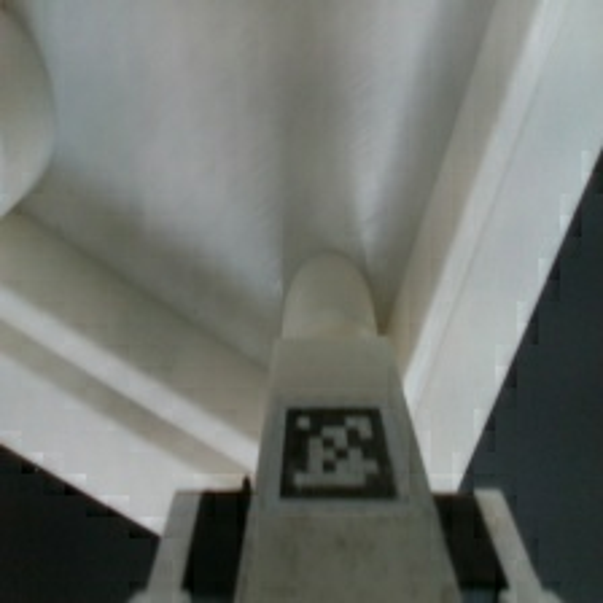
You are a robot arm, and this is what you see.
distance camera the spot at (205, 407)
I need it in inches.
4.8
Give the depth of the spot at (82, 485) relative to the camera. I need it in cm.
12.5
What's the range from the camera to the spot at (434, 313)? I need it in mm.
114
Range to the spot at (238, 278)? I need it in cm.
13.5
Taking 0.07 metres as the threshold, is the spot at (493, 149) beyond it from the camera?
Yes
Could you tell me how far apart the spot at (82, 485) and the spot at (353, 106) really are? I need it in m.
0.101
